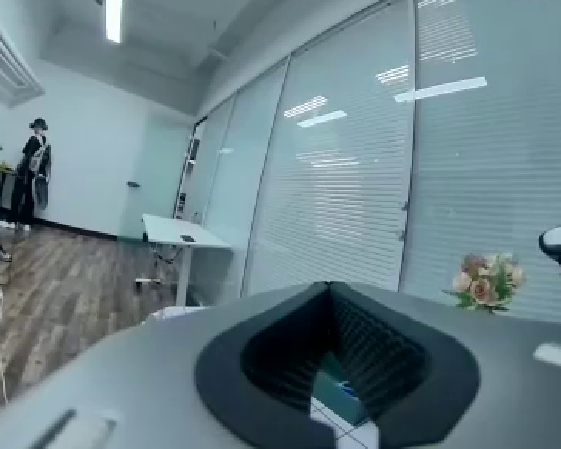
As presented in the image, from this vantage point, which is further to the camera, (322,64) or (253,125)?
(253,125)

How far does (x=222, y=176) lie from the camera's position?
231.6 centimetres

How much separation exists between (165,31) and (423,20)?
393.8cm

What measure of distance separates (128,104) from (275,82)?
3.20 meters

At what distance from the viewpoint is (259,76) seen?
203.2 cm

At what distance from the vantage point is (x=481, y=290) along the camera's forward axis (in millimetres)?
352

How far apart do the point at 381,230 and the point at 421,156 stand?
320mm

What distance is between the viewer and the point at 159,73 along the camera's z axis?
355.6cm

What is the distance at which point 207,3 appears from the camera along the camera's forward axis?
2.18 meters

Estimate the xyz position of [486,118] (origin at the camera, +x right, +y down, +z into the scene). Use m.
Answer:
(0.658, -0.322, 0.509)

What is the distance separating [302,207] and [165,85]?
4053mm

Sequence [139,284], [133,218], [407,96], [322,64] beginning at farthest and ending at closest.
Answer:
1. [133,218]
2. [139,284]
3. [322,64]
4. [407,96]

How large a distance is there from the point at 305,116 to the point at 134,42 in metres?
4.18

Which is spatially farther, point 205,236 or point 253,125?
point 205,236

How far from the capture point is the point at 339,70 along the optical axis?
1112mm

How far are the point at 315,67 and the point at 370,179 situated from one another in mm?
976

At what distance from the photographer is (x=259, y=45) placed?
2.20 metres

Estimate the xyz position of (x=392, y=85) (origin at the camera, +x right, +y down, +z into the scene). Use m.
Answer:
(0.475, -0.604, 0.816)

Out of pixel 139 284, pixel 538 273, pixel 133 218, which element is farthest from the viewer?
pixel 133 218

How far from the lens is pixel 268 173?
1.58 m

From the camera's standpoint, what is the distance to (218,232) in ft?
7.21

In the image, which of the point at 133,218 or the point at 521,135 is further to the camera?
the point at 133,218

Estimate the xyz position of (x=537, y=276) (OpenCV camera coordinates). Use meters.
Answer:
(0.667, 0.192, 0.405)
